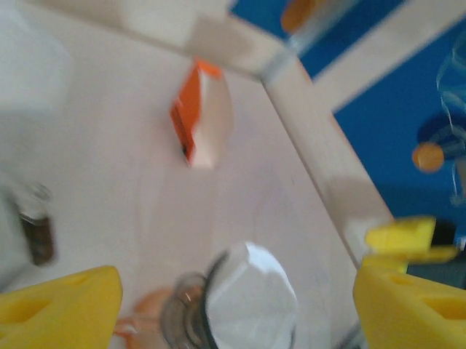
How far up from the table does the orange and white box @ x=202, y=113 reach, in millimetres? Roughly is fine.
roughly 127 mm
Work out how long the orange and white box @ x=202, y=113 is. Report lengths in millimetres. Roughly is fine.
roughly 183 mm
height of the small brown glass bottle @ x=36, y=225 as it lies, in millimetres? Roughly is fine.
roughly 98 mm
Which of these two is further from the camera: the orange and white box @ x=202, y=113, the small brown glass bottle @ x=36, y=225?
the orange and white box
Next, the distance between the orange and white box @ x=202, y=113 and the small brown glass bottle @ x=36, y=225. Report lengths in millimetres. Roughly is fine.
roughly 288 mm
